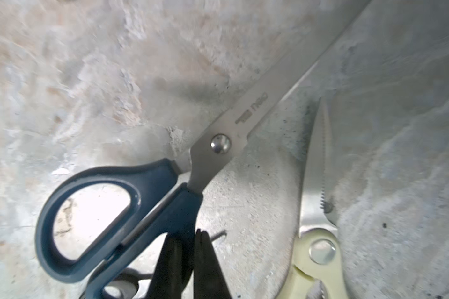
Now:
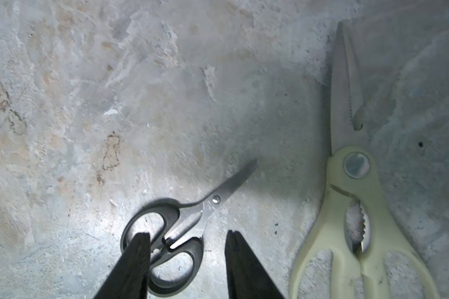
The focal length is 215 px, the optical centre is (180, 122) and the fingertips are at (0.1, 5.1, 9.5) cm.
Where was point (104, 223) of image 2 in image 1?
[55, 291]
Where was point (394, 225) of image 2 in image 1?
out of view
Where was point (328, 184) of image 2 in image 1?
[293, 264]
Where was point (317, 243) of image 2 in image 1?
out of view
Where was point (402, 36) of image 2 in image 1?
[382, 114]
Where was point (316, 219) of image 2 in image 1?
[278, 293]
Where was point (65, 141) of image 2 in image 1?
[5, 201]
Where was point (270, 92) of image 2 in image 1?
[242, 162]
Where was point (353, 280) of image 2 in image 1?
out of view
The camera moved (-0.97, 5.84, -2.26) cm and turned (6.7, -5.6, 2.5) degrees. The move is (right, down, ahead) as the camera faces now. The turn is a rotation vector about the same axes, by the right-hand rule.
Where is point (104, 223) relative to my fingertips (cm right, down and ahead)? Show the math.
In image 1: (55, 291)
Lens distortion: small
Corrected for the turn = (55, 291) rotated by (-6.7, 5.6, -2.5) degrees = (79, 331)
Shift in y = 331 - 223 = 108 px
Pixels from centre = 331 - 122 = 209 px
Depth = (focal length * move down - pixels from centre * move ahead) / shift = (215 * 5.84 - 209 * (-2.26)) / 108 = (1255.6 - (-472.34)) / 108 = 1727.94 / 108 = 16.0 cm
Right of the camera ≈ -5.7 cm
Down from the camera ≈ 7.1 cm
From the fingertips = (right, down, depth) - fingertips = (-5.7, 7.1, 16.0) - (0.1, 5.1, 9.5) = (-5.8, 2.0, 6.5) cm
Would closing now pinch that exact spot? no
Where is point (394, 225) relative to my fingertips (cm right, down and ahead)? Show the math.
In image 1: out of view, so can't triangulate
Depth by eye ≈ 13.0 cm
Right of the camera ≈ 13.0 cm
Down from the camera ≈ 5.9 cm
From the fingertips = (right, down, depth) - fingertips = (13.0, 5.9, 13.0) - (0.1, 5.1, 9.5) = (12.9, 0.8, 3.5) cm
Would closing now pinch that exact spot? no
